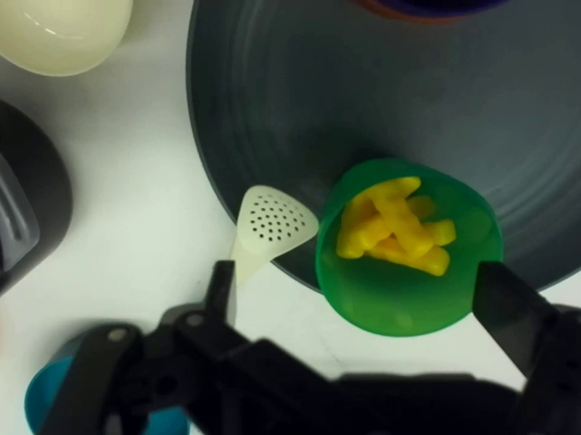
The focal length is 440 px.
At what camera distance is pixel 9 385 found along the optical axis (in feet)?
1.05

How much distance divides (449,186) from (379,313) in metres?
0.07

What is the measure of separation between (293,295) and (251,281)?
29mm

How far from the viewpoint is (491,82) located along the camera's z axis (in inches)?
9.71

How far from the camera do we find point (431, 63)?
0.24 meters

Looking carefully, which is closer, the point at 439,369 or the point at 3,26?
the point at 3,26

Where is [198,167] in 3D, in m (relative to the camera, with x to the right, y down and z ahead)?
(-0.055, -0.030, 0.264)

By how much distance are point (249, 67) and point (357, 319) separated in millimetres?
144

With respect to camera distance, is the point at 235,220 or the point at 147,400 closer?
the point at 147,400

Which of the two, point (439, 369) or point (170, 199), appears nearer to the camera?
point (170, 199)

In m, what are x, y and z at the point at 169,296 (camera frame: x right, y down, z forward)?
(-0.081, 0.053, 0.294)

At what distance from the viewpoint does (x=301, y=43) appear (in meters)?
0.24

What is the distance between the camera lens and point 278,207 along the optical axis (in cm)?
21.3

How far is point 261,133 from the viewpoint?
0.25 meters

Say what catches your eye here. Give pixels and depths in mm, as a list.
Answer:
- white perforated spatula [275, 223]: 221 mm
- green cup [399, 302]: 225 mm

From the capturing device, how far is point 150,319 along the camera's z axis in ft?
0.99

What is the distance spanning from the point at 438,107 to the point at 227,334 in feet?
0.64

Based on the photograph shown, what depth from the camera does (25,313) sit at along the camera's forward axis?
0.983 ft
